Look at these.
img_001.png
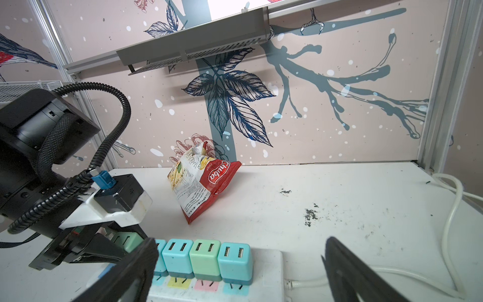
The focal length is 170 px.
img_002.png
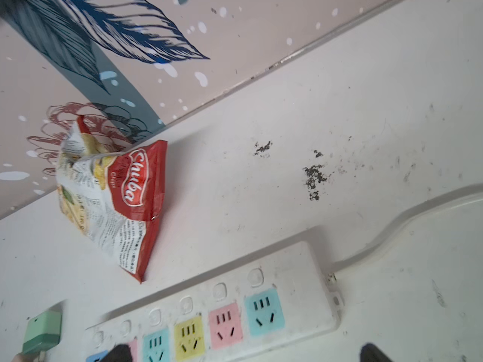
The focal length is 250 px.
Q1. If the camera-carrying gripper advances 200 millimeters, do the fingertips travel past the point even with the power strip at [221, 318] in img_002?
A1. Yes

